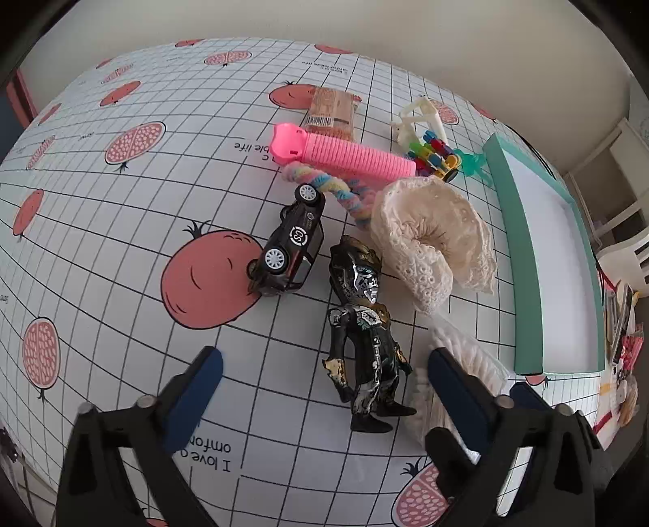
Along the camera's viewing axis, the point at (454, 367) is 0.088 meters out.
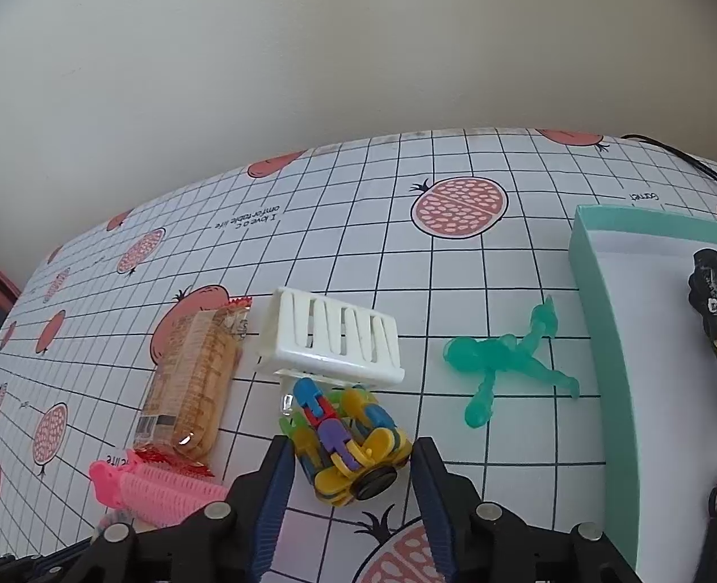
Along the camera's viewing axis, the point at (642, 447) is 0.094 meters out.
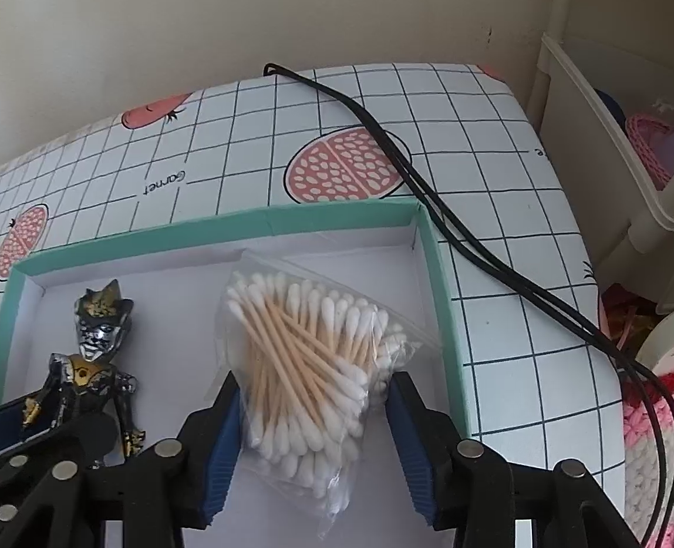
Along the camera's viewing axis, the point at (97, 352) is 0.126 meters out.
